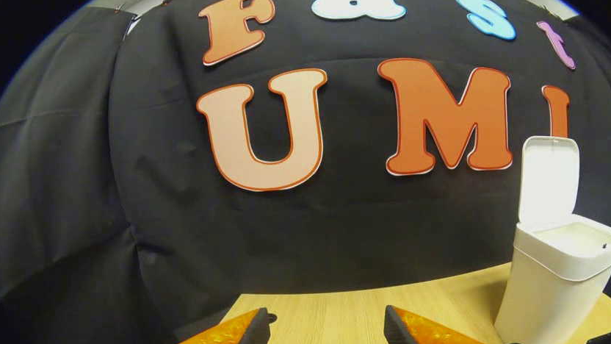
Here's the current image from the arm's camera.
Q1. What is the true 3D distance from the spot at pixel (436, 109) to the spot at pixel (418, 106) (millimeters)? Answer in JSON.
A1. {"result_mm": 45}

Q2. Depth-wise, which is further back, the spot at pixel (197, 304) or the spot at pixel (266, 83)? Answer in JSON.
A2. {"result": "spot at pixel (197, 304)"}

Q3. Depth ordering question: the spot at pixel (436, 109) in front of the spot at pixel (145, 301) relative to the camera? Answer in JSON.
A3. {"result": true}

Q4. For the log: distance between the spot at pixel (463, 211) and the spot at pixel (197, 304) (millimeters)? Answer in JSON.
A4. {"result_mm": 868}

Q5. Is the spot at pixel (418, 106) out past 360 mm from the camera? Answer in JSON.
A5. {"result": true}

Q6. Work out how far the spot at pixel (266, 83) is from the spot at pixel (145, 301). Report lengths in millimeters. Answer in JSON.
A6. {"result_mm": 863}

